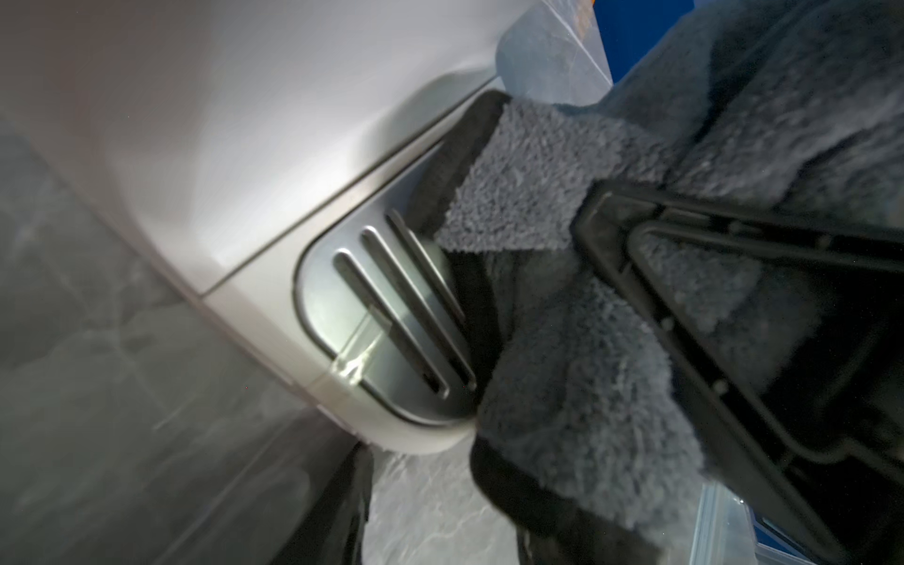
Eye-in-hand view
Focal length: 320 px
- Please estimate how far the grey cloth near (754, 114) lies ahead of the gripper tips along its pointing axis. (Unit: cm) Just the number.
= 1.0
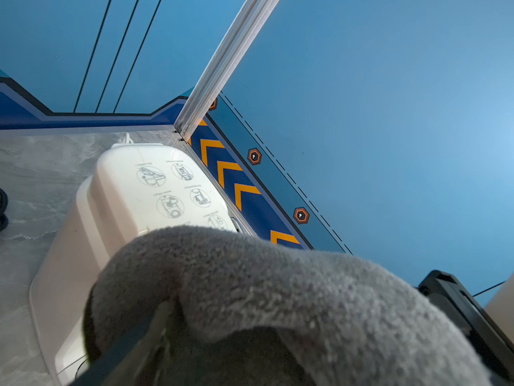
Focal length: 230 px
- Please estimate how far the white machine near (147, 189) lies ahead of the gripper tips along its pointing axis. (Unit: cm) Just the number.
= 11.6
